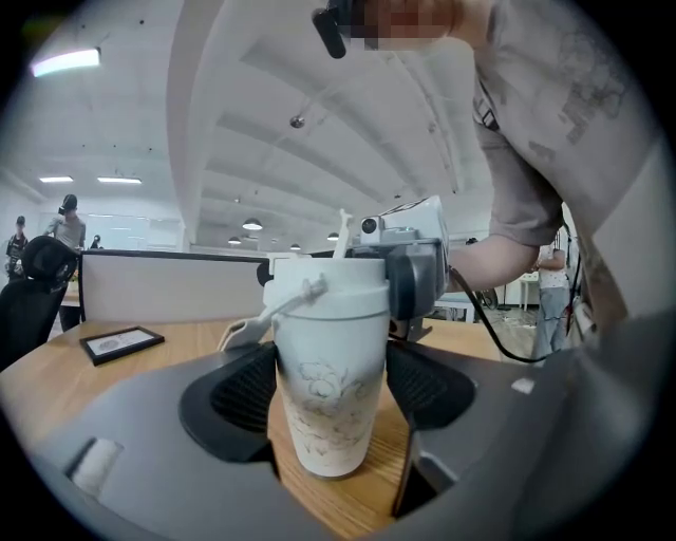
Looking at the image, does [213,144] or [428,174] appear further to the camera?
[428,174]

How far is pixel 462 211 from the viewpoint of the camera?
13.471ft

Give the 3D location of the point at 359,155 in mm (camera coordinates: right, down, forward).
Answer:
(605, -2759, 3388)

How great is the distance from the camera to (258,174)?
3.93 meters

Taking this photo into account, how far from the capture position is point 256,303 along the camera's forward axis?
2.176 ft

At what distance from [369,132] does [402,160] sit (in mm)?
1255

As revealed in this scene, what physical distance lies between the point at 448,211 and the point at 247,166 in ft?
20.29

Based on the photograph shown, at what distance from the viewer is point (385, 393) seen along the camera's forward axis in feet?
0.71

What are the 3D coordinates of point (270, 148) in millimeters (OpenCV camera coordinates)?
(-1447, -2739, 2972)

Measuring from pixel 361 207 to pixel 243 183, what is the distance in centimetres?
447.6

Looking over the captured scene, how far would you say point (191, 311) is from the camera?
47.7cm

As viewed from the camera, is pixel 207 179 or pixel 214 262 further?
pixel 207 179

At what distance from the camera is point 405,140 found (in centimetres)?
265.1

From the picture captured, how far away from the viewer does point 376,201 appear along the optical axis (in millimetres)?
5737

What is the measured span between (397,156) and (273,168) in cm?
321.6

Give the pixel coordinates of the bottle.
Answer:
(331, 406)

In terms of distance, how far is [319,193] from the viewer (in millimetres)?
5291

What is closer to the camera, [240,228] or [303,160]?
[303,160]
